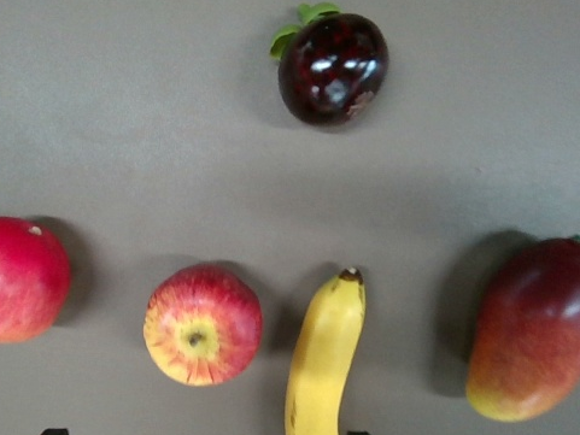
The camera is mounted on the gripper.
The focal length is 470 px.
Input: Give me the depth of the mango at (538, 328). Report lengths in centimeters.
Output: Roughly 26.4 cm
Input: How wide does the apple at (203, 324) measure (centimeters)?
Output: Roughly 7.0 cm
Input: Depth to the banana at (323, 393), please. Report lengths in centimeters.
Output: Roughly 30.3 cm
